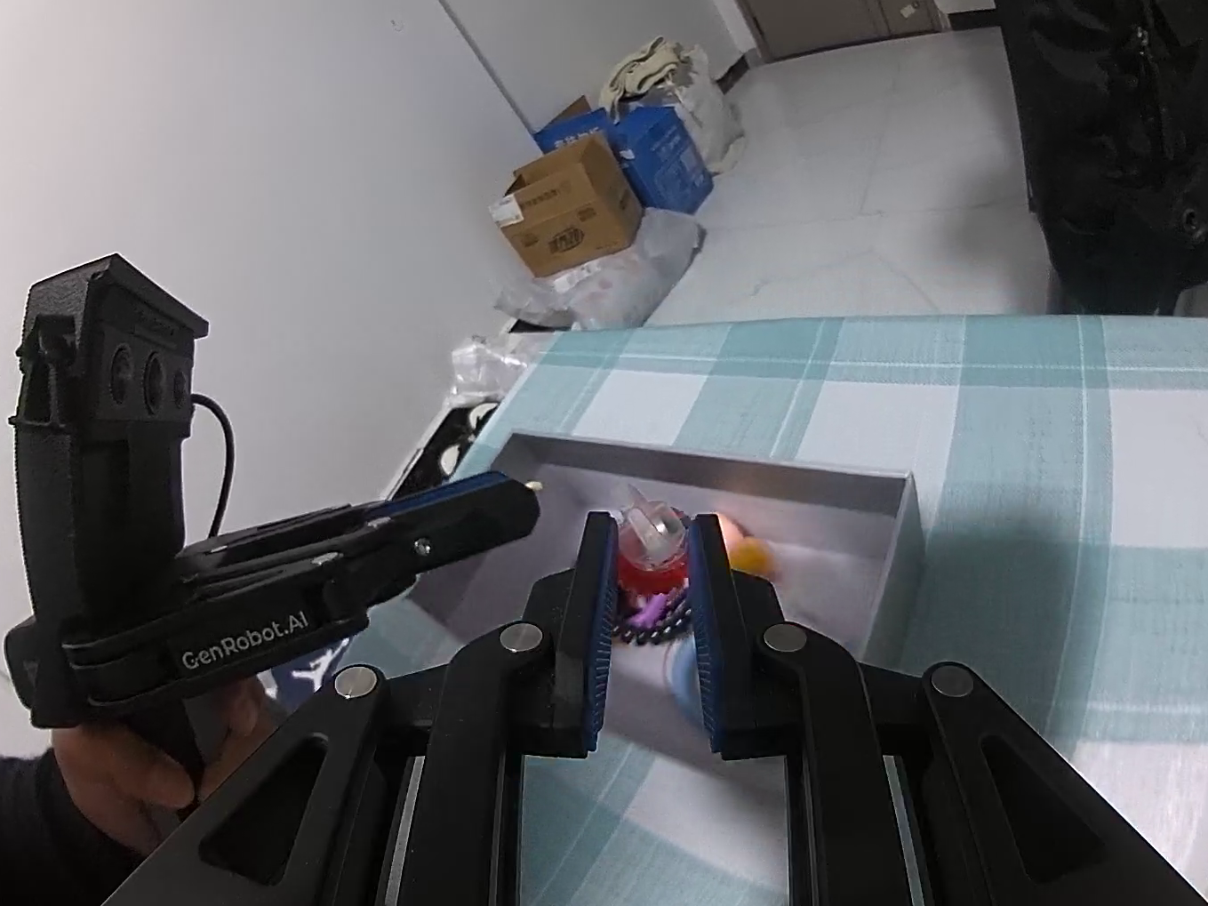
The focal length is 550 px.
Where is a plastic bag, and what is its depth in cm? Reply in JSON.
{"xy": [619, 290], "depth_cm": 110.2}
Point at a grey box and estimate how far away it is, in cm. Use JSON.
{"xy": [845, 534], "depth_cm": 18.5}
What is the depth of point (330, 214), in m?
0.911
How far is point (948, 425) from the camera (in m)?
0.215
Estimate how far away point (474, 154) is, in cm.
116.0
